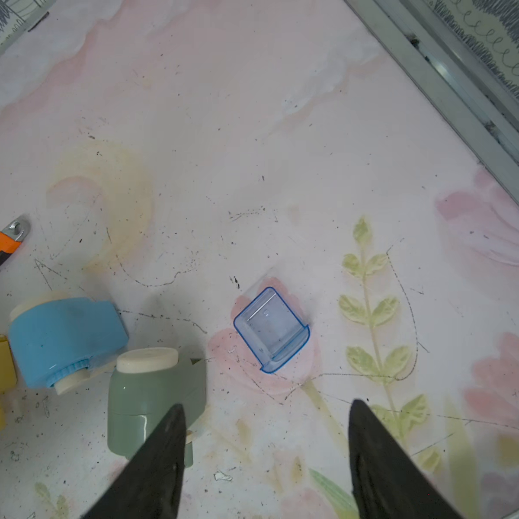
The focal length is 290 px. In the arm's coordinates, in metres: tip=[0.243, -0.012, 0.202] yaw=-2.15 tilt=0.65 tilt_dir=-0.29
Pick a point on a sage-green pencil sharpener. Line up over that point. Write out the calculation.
Sage-green pencil sharpener: pixel (159, 379)
Spot straight below the gripper: (305, 343)
Gap right in the image ≈ -0.108 m
Gap up in the image ≈ -0.022 m
Image right, in the arm's axes = (cos(yaw), sin(yaw)) = (cos(-2.15), sin(-2.15)) = (-0.547, -0.837)
Image up, in the arm's axes = (-sin(yaw), cos(yaw)) = (0.837, -0.547)
Move = gap right × image right + gap up × image up = -0.108 × (-0.547, -0.837) + (-0.022) × (0.837, -0.547) = (0.041, 0.102) m
Goal = tip + move = (0.243, -0.012) + (0.041, 0.102) = (0.284, 0.090) m
Length of the move = √(0.041² + 0.102²) = 0.110 m
Lined up to begin with (within 0.02 m)? 0.110 ≥ 0.02, so no
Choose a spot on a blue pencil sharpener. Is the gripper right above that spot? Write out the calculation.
Blue pencil sharpener: pixel (274, 332)
Spot straight below the gripper: (305, 343)
Gap right in the image ≈ -0.030 m
Gap up in the image ≈ 0.009 m
Image right, in the arm's axes = (cos(yaw), sin(yaw)) = (cos(-2.15), sin(-2.15)) = (-0.547, -0.837)
Image up, in the arm's axes = (-sin(yaw), cos(yaw)) = (0.837, -0.547)
Move = gap right × image right + gap up × image up = -0.030 × (-0.547, -0.837) + 0.009 × (0.837, -0.547) = (0.024, 0.020) m
Goal = tip + move = (0.243, -0.012) + (0.024, 0.020) = (0.267, 0.008) m
Length of the move = √(0.024² + 0.020²) = 0.031 m
Lined up (within 0.02 m)? 0.031 ≥ 0.02, so no
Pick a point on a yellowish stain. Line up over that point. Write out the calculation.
Yellowish stain: pixel (99, 161)
Spot straight below the gripper: (305, 343)
Gap right in the image ≈ -0.242 m
Gap up in the image ≈ 0.189 m
Image right, in the arm's axes = (cos(yaw), sin(yaw)) = (cos(-2.15), sin(-2.15)) = (-0.547, -0.837)
Image up, in the arm's axes = (-sin(yaw), cos(yaw)) = (0.837, -0.547)
Move = gap right × image right + gap up × image up = -0.242 × (-0.547, -0.837) + 0.189 × (0.837, -0.547) = (0.291, 0.099) m
Goal = tip + move = (0.243, -0.012) + (0.291, 0.099) = (0.534, 0.087) m
Length of the move = √(0.291² + 0.099²) = 0.307 m
Lined up to begin with (within 0.02 m)? 0.307 ≥ 0.02, so no
